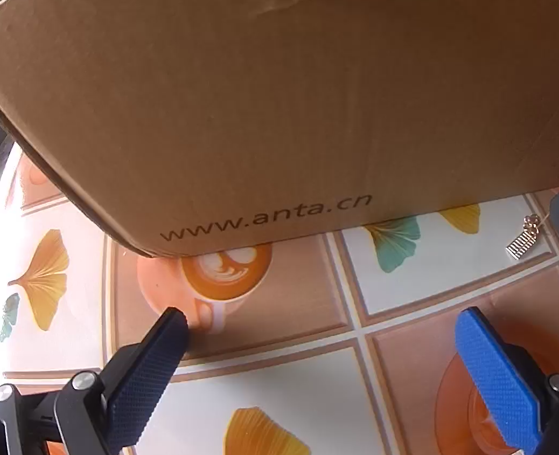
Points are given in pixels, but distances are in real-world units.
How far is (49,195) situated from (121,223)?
0.089m

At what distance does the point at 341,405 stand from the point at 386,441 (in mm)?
22

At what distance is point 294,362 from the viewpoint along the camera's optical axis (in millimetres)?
108

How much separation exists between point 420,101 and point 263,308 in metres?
0.086

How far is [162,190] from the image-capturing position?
0.092m

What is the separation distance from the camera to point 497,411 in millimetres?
64

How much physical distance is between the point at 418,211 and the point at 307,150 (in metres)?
0.066

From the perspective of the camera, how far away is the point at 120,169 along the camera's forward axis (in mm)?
81

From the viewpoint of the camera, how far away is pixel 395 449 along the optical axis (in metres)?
0.091

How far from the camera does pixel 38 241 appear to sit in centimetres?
14.2

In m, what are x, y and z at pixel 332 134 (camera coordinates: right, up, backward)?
(0.013, 0.023, -0.080)

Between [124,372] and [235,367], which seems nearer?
[124,372]

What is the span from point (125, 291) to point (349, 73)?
0.386ft

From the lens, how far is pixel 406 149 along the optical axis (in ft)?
0.292

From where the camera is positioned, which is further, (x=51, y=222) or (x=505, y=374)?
(x=51, y=222)

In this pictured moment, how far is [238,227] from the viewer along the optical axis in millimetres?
118

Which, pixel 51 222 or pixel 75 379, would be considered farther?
pixel 51 222

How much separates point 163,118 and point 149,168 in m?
0.019

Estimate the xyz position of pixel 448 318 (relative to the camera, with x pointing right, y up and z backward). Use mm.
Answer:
(62, -34, -108)

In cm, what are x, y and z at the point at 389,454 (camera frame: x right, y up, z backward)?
(3.5, -7.9, -9.0)

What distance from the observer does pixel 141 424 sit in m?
0.075

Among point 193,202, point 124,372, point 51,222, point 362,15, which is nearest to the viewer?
point 362,15

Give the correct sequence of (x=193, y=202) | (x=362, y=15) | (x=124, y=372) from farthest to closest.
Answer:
(x=193, y=202) → (x=124, y=372) → (x=362, y=15)
